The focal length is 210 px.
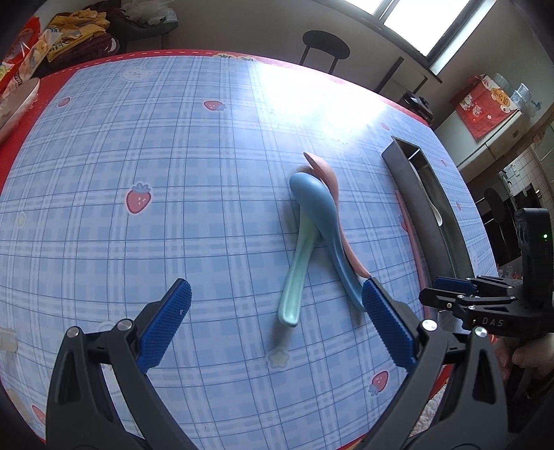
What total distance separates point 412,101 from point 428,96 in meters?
0.569

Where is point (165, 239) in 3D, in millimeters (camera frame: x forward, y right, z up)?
(154, -90, -14)

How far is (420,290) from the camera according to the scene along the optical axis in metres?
0.222

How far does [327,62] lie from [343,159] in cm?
106.8

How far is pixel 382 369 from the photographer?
16.1cm

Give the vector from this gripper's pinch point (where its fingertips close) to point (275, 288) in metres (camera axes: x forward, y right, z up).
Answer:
(0.037, -0.002, -0.019)

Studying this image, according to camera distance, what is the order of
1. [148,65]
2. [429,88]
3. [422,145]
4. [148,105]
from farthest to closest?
[429,88]
[422,145]
[148,65]
[148,105]

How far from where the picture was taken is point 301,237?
0.616ft

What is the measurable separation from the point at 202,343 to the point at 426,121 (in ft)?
5.140

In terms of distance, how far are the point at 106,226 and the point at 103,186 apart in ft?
0.139

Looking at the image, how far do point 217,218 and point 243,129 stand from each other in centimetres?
12.3

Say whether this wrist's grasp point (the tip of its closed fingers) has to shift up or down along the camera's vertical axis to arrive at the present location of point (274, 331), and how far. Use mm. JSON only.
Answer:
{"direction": "down", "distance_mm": 50}

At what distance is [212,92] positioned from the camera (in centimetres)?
25.3

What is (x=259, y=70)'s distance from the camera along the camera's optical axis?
12.85 inches

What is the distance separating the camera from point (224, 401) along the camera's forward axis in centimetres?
11.3

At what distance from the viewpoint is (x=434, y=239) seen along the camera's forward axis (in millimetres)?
233

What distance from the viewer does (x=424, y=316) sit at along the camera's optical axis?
20.7 centimetres

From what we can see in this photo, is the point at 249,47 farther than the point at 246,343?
Yes

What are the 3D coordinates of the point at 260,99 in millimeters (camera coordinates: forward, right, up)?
(277, -25, 180)

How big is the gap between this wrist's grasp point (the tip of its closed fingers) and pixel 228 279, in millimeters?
48

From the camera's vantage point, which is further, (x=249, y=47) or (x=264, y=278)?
(x=249, y=47)

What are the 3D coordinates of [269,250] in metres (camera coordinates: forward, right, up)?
(0.181, -0.007, -0.024)

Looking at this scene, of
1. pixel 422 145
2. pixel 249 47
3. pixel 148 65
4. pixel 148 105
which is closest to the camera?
pixel 148 105

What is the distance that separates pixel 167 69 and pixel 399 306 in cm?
41.7

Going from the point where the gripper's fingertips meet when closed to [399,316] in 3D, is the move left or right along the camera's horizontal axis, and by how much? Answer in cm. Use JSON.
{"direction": "right", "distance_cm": 5.0}

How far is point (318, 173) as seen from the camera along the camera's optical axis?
21.3 cm
